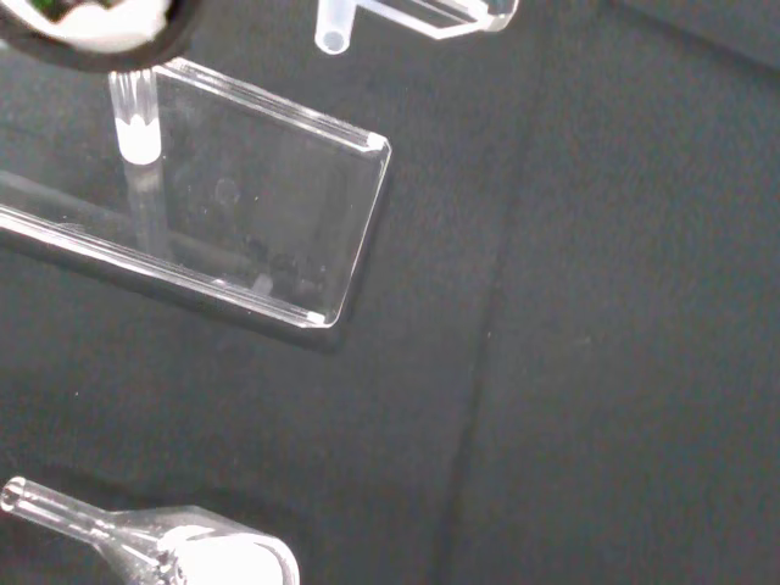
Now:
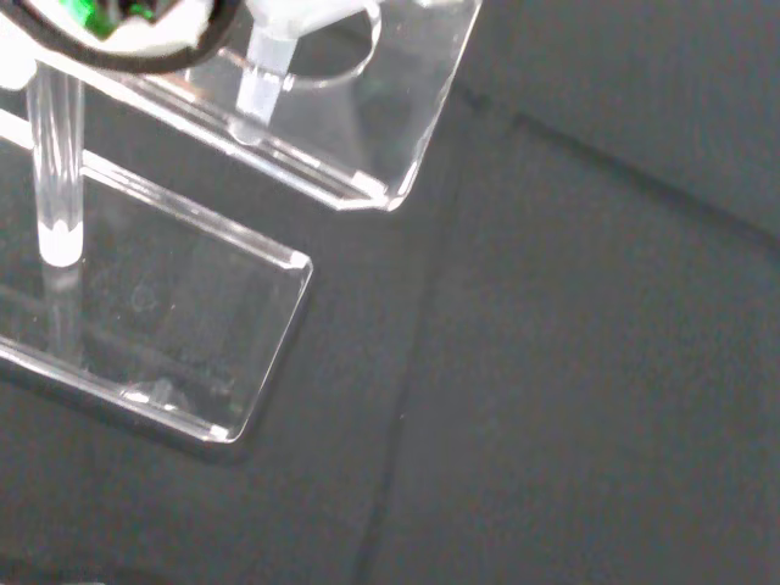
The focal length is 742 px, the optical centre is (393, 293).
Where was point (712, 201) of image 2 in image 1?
out of view
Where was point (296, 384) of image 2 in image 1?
[385, 268]
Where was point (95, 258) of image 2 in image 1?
[175, 155]
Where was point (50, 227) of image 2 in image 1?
[127, 121]
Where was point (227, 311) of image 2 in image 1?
[309, 199]
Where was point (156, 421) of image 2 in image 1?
[253, 311]
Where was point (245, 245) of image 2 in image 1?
[319, 131]
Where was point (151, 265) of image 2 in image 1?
[229, 157]
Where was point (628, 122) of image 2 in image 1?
out of view
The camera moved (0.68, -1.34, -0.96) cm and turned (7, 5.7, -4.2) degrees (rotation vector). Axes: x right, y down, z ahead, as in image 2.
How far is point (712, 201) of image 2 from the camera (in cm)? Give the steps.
Match in image 1: out of view, so can't triangulate
Estimated depth ≈ 49.9 cm
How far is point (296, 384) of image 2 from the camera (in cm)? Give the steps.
Match in image 1: (385, 268)
Lens distortion: small
With the camera's turn undone = (385, 268) rotated by (-7, -5.7, 4.2) degrees = (309, 356)
Disparity in y = 356 - 384 = -28 px
Pixels from centre = 356 - 293 = 63 px
Depth = (focal length × move down - pixels from centre × move ahead) / disparity = (742 × (-1.34) - 63 × (-0.96)) / (-28) = (-994.28 - (-60.48)) / (-28) = -933.8 / (-28) = 33.4 cm
